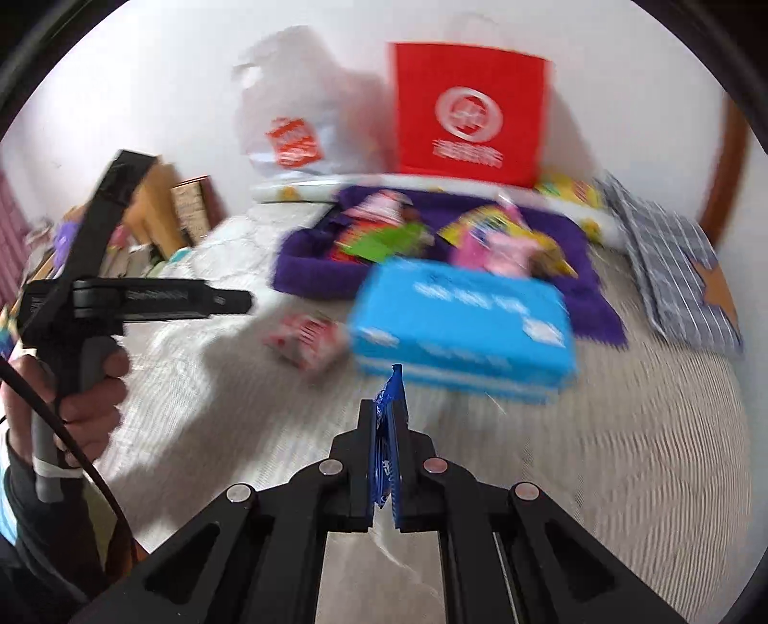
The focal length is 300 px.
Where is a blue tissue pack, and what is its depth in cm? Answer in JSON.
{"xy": [457, 328], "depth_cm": 18.9}
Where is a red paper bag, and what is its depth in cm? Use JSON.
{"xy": [470, 104], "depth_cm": 31.7}
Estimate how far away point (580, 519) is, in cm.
14.2
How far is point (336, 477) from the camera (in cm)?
7.1
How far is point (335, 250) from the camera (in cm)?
35.2
